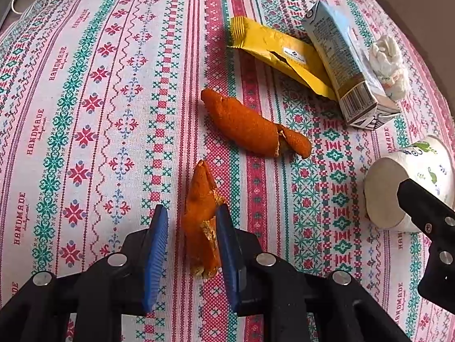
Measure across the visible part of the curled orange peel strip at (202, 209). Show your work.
Actual size ~ 7.3 cm
Endpoints: (199, 275), (205, 160)
Size in pixels = sqrt((205 - 199)**2 + (275 - 160)**2) = 115 px
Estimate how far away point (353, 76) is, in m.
0.15
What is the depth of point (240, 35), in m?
0.17
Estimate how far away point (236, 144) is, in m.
0.18
